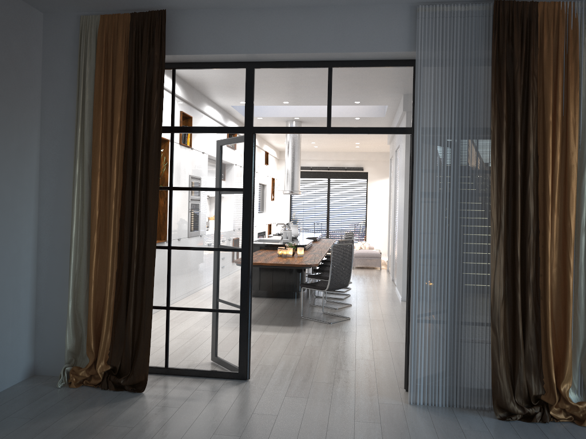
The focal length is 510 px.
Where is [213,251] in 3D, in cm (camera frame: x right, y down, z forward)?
(-68, 39, 434)

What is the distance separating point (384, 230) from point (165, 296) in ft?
41.9

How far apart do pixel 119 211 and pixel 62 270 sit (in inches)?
28.8

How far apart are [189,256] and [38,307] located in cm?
135

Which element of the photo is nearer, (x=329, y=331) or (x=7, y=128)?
(x=7, y=128)

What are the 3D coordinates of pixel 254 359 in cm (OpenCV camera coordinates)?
(-37, 148, 489)

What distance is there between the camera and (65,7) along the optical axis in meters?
4.17

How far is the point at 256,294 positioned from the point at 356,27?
5253 millimetres

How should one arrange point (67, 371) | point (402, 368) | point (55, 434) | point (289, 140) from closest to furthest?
point (55, 434), point (67, 371), point (402, 368), point (289, 140)

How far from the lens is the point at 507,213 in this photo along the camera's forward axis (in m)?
3.71

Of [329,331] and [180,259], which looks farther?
[329,331]

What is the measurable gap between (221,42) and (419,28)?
1.57 metres

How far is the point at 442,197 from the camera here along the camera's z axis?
387cm

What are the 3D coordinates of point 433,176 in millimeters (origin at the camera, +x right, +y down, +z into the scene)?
(1072, -228, 3871)

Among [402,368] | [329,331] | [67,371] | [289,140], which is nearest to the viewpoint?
[67,371]

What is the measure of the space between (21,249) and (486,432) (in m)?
3.75

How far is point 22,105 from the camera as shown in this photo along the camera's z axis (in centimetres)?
408

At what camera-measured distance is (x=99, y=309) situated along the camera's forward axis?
4131 millimetres

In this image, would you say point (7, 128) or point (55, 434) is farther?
point (7, 128)

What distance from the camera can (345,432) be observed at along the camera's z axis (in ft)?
11.0

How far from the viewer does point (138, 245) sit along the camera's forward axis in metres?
4.06

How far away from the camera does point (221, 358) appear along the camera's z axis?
170 inches

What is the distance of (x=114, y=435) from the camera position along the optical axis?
10.6 feet
